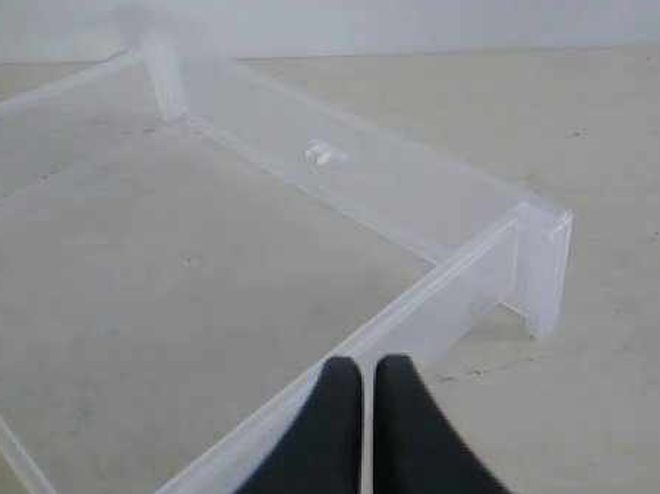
In this image, the depth of the spot at (253, 89) is roughly 49 cm.
From the viewpoint of this photo, the spot at (630, 256) is 41 cm away.
In camera coordinates, the spot at (332, 37) has a depth of 65 cm.
